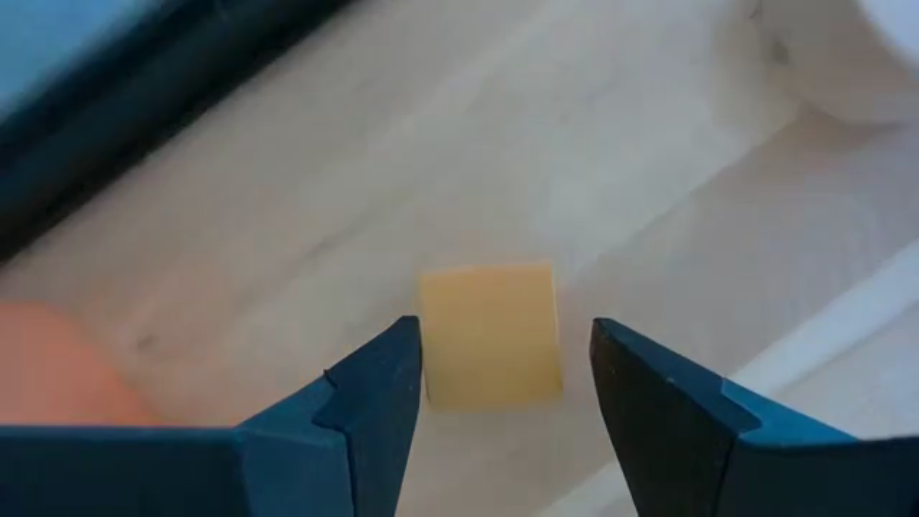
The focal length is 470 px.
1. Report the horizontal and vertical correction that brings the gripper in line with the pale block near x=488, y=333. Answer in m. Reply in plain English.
Aiming the tool tip at the pale block near x=488, y=333 without moving forward requires 0.004 metres left and 0.000 metres up.
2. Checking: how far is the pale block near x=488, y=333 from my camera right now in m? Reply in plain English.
The range from the camera to the pale block near x=488, y=333 is 0.114 metres.
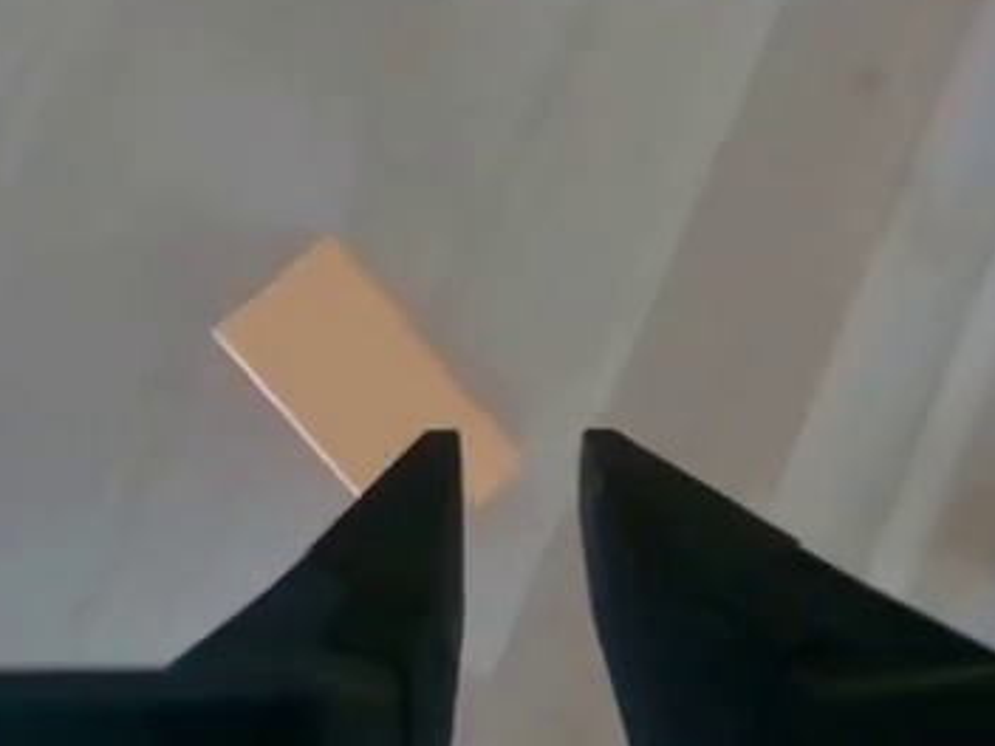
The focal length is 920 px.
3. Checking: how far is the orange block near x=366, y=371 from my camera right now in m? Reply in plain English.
The range from the camera to the orange block near x=366, y=371 is 0.180 metres.
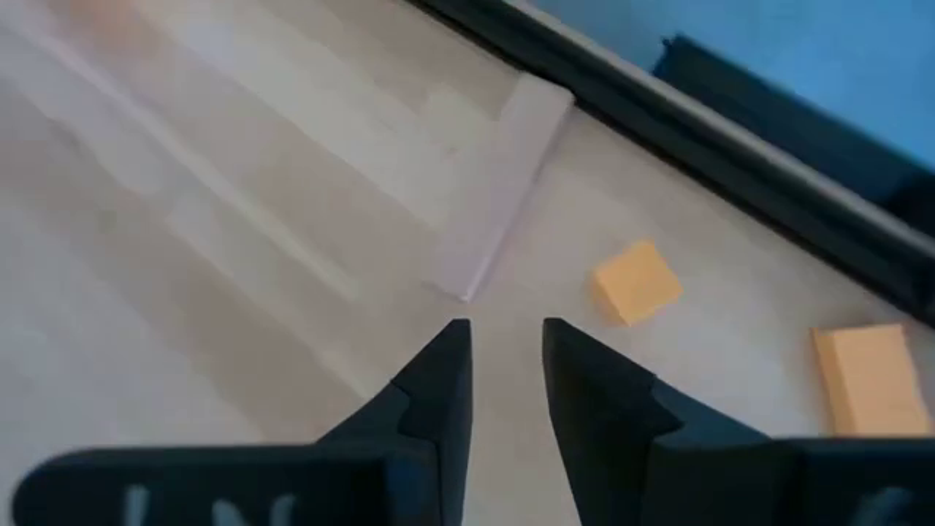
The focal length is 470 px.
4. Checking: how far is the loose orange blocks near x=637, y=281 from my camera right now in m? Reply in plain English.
The range from the camera to the loose orange blocks near x=637, y=281 is 0.212 metres.
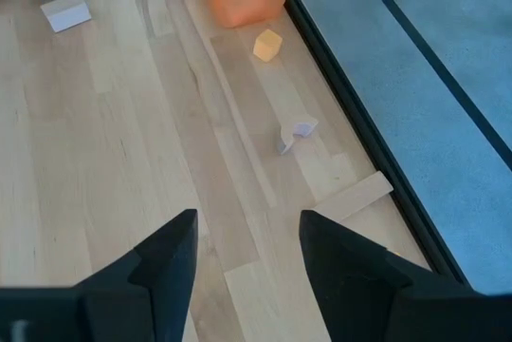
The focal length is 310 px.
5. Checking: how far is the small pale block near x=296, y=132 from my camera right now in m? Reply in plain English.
The range from the camera to the small pale block near x=296, y=132 is 0.421 metres.
